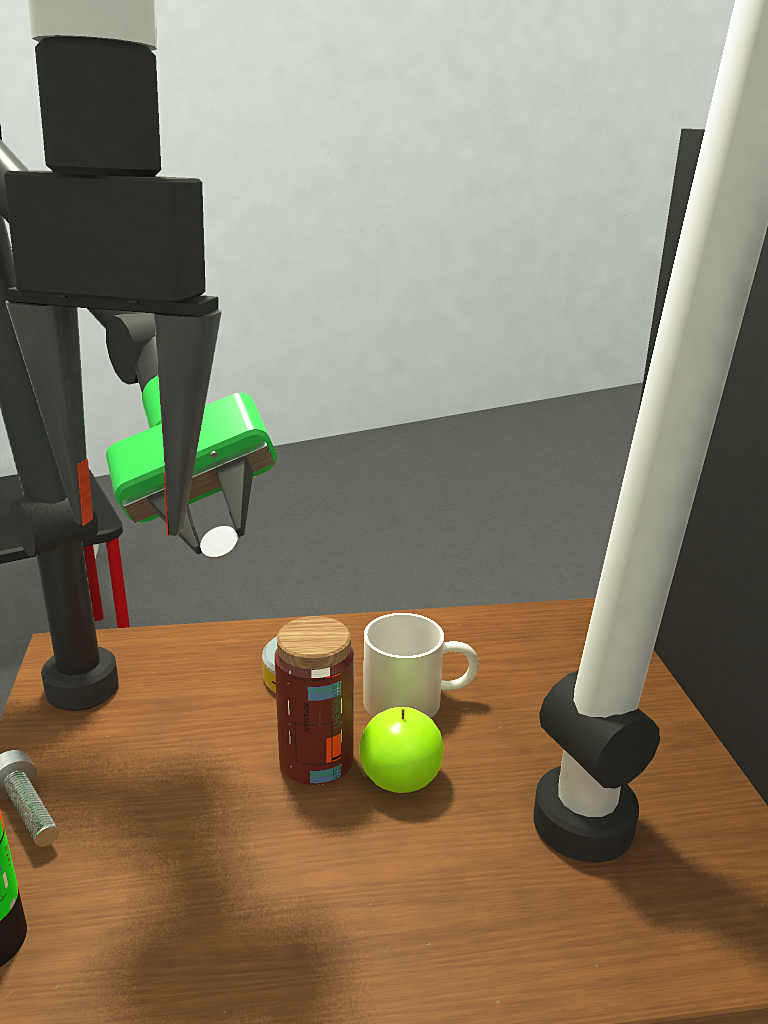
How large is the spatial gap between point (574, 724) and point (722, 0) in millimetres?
4201

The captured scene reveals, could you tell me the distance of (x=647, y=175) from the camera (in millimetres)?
4023

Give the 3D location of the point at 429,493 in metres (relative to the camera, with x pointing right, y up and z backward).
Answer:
(0.169, 0.069, -3.238)

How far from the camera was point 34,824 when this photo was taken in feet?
2.30

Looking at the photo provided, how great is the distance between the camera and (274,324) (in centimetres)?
343.0

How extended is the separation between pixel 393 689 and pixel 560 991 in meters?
0.31

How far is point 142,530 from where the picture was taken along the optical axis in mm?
2929

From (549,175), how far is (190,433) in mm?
3734

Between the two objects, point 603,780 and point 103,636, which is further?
point 103,636

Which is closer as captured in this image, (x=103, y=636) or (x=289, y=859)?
(x=289, y=859)

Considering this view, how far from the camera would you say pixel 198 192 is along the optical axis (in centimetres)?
38.4

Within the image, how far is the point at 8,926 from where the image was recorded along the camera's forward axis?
0.61 meters

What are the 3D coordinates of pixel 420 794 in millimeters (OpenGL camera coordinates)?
(32, -250, -775)

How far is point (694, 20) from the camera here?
12.513 ft

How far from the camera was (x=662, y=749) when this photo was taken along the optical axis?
2.734 feet

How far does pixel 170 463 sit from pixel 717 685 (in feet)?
2.08

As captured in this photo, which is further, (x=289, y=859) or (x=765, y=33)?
(x=289, y=859)
